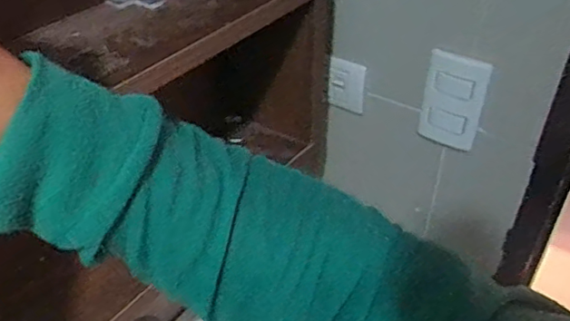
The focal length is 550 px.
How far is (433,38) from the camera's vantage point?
630mm

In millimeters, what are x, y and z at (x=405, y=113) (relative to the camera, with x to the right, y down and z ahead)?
(142, -55, 655)

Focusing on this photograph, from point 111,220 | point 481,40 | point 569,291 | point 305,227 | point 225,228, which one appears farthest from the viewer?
point 569,291

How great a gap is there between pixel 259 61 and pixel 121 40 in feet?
0.775

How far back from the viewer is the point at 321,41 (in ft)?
2.056

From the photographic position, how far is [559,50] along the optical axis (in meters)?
0.523

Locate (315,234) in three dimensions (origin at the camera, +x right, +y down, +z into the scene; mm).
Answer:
(15, 38, 281)

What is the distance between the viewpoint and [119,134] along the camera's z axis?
0.222m

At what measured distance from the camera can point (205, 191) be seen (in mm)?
251

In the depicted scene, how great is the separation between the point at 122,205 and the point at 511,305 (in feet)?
0.660

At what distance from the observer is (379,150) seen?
2.372ft

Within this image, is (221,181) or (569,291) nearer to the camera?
(221,181)

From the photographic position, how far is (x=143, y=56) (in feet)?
1.393

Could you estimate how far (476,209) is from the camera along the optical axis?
0.687 metres

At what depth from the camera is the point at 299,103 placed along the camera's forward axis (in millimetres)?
665

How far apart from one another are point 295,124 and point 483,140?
0.221 meters

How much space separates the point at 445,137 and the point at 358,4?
0.649 ft

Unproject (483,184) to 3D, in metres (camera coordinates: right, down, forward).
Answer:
(0.234, 0.028, 0.652)

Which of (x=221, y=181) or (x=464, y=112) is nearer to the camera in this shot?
(x=221, y=181)

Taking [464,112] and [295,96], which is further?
[295,96]

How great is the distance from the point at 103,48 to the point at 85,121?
244 mm

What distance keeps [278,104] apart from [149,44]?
0.264m

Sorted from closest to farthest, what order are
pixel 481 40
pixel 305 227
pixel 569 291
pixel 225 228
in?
pixel 225 228, pixel 305 227, pixel 481 40, pixel 569 291
